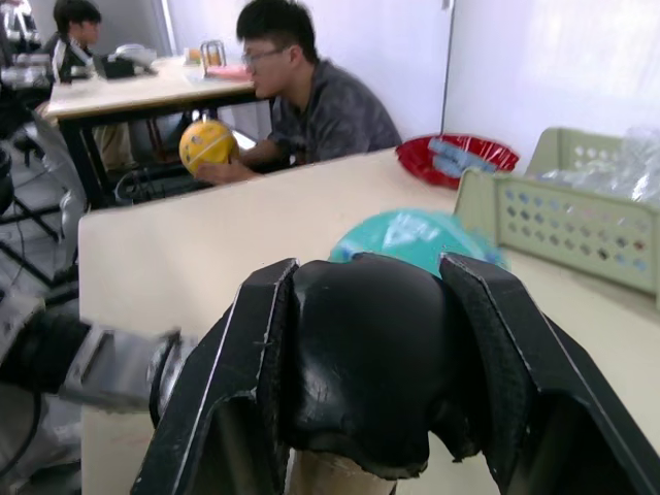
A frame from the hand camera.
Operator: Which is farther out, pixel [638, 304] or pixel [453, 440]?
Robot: pixel [638, 304]
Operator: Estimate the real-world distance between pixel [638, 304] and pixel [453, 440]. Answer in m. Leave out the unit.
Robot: 0.531
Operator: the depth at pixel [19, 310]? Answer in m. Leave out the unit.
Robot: 0.300
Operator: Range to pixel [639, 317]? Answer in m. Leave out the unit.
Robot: 0.449
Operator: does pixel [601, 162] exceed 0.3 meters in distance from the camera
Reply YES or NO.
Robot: YES
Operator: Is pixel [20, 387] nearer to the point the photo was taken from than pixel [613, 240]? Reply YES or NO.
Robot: YES
